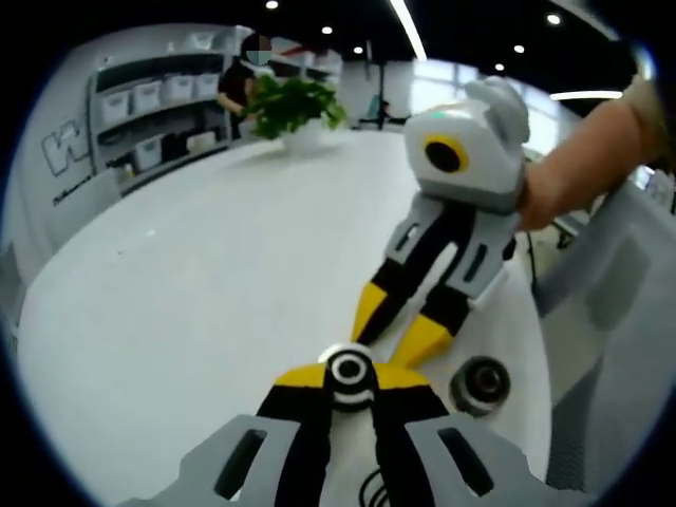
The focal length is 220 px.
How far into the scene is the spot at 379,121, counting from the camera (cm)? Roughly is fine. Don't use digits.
One hundred seventy centimetres.

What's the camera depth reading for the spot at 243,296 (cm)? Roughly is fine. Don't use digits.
Nineteen centimetres.

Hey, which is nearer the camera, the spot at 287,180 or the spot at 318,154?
The spot at 287,180.

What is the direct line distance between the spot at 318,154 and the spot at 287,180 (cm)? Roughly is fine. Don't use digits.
Twenty-eight centimetres.

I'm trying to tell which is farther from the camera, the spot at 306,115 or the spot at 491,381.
The spot at 306,115.

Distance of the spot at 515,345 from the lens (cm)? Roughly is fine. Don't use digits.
Fourteen centimetres.

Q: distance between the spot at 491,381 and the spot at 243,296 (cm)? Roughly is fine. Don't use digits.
Twenty-one centimetres.

